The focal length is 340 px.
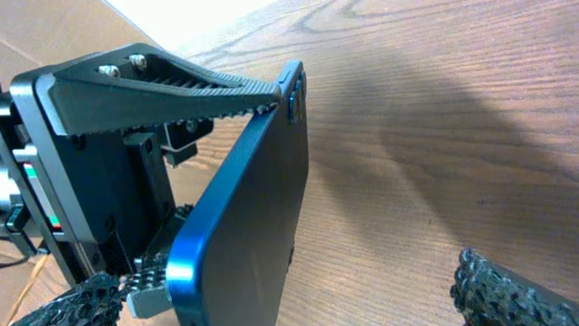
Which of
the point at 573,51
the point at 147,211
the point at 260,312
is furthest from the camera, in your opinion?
the point at 573,51

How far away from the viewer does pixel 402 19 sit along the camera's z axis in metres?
0.393

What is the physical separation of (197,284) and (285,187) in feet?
0.278

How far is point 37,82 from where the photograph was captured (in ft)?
0.328

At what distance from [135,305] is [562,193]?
0.258 m

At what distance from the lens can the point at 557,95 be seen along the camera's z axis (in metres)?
0.254

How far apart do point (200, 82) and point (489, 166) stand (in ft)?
0.734

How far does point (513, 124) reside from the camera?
0.263 metres

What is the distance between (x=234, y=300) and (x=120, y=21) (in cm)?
92.5

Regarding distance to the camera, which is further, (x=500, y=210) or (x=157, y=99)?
(x=500, y=210)

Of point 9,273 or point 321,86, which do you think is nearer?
point 321,86

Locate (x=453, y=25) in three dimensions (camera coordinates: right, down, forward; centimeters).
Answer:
(16.2, -13.6, 34.4)

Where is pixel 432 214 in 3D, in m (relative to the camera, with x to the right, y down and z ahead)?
(0.110, 0.040, 0.265)

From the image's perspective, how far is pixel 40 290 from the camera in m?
0.643

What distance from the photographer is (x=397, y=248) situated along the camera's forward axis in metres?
0.269

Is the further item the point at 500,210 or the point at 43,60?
the point at 43,60

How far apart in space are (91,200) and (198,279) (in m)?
0.088

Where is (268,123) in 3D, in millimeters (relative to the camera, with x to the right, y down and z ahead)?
(-7, -14, 116)

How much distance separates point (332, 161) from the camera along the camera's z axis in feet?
1.157

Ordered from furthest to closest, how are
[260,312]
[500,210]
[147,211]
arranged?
[500,210] > [147,211] > [260,312]

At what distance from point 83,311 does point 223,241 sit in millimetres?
43

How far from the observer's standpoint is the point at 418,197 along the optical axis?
0.279m

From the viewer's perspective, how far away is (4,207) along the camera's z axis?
0.132 m
